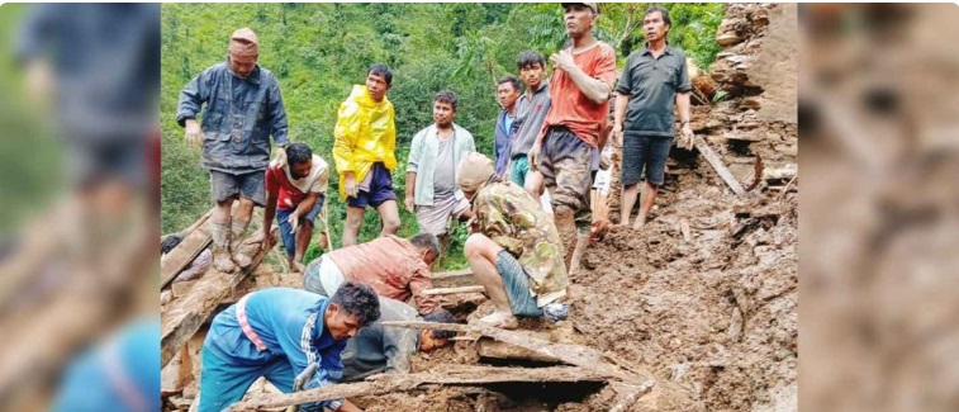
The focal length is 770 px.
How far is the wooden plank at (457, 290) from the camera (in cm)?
365.4
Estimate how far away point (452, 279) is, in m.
4.109
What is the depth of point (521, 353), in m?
2.988
